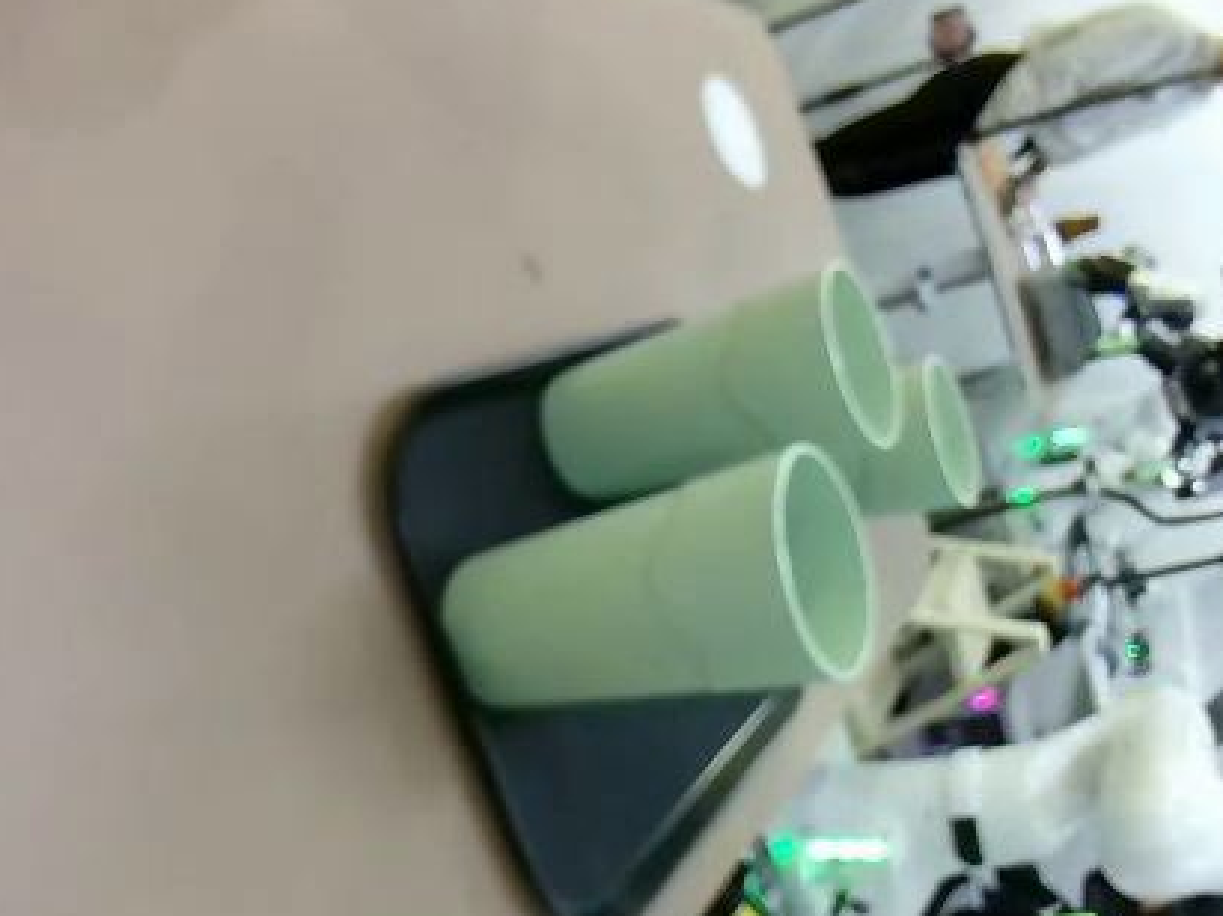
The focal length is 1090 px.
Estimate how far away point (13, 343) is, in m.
0.293
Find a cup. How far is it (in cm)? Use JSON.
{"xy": [724, 584], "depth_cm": 36.7}
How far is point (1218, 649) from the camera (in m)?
2.304
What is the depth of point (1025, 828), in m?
0.926
